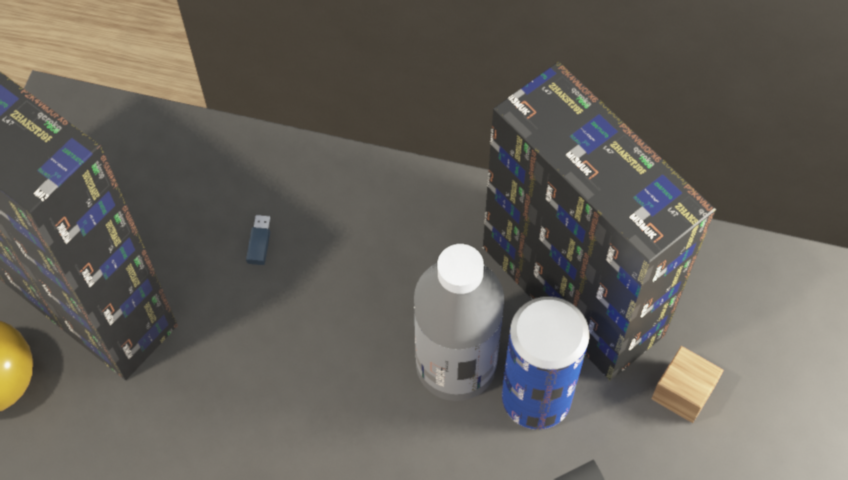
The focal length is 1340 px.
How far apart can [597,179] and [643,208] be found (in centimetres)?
3.6

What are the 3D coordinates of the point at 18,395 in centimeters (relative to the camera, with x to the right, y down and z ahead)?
(-30.3, 11.6, 99.9)

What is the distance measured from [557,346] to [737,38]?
0.554m

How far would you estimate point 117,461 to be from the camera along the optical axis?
1.005 meters

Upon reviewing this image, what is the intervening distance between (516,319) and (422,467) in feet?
0.526

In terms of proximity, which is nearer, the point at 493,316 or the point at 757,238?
the point at 493,316

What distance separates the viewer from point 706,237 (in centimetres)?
108.8

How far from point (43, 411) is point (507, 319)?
0.365 meters

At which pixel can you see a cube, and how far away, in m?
(686,384), 0.993 m

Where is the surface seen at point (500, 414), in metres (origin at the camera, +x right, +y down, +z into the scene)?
(0.058, 0.133, 1.020)

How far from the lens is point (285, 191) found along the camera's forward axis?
1.109 m

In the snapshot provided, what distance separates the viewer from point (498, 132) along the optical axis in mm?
914

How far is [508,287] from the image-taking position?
1068 millimetres

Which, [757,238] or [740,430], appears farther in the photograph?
[757,238]

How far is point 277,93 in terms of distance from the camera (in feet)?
5.408

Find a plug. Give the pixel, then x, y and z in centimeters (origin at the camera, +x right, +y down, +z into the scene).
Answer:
(259, 241), at (-13.3, 0.1, 107.8)

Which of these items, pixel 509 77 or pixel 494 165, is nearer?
pixel 494 165

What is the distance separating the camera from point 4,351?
0.981m

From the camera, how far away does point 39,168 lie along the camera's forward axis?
31.50 inches
